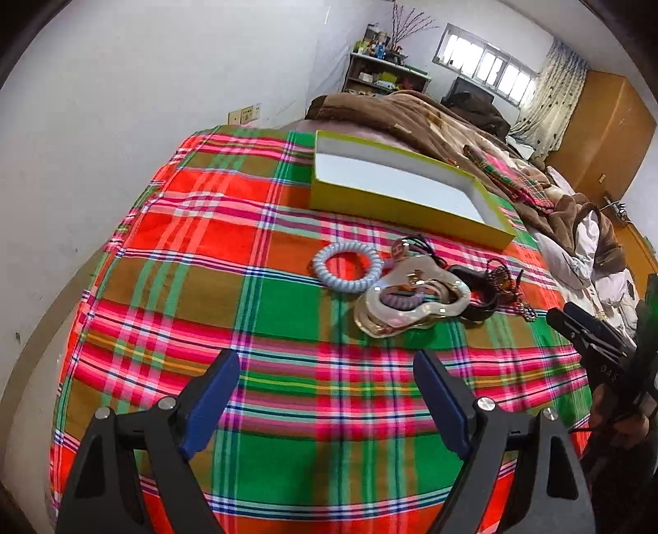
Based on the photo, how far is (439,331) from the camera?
0.622 feet

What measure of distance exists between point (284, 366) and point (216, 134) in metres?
0.353

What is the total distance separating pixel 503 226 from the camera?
29.2 cm

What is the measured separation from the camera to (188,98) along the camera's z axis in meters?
0.653

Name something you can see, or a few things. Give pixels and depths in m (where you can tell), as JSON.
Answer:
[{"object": "coil hair tie", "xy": [346, 267]}, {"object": "plaid blanket", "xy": [288, 312], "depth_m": 0.172}]

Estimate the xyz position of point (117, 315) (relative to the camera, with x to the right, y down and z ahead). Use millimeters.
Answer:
(-149, 24, 135)

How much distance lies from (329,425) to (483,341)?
0.514 ft

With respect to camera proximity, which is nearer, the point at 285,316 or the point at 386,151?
the point at 285,316

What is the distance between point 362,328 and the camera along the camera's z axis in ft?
0.564

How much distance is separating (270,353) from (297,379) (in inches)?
0.94

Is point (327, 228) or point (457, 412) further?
point (327, 228)

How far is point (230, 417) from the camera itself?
0.395 feet

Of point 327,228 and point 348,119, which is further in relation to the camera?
point 348,119

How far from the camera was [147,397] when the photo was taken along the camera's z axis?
0.113 metres

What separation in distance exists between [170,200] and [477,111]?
2.487 metres

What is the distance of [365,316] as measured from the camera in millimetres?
164

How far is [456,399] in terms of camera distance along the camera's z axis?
0.239 ft

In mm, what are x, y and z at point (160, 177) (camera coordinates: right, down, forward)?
(-195, -124, 233)
